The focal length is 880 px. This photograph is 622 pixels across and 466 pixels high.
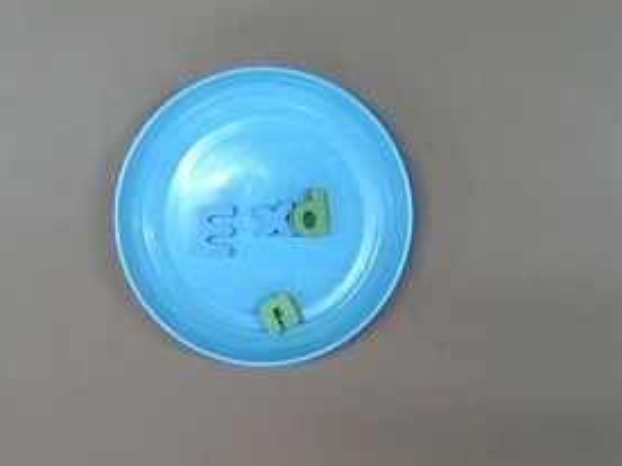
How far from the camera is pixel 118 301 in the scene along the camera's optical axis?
0.612 meters

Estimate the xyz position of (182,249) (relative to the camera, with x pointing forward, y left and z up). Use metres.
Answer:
(0.603, 0.089, -0.012)

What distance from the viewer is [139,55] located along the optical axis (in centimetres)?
60.5

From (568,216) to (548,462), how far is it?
0.175 metres

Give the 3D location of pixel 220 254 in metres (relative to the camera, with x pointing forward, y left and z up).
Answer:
(0.606, 0.063, -0.015)

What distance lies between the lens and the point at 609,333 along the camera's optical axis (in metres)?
0.626

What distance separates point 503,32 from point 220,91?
0.194m

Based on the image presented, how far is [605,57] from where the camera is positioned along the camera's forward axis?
0.617m

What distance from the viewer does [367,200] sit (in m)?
0.604

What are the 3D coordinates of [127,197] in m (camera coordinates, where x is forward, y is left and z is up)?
(0.588, 0.124, 0.023)

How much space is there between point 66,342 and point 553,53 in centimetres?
39.0

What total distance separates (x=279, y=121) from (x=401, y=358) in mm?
186

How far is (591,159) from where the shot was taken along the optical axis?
620 millimetres

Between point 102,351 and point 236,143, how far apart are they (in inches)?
6.88

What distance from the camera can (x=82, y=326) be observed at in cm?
61.1

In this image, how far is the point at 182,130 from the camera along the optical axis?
0.592 m

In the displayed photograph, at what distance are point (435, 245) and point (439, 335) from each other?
0.064 meters

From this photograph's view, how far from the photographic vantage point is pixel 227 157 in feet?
1.972
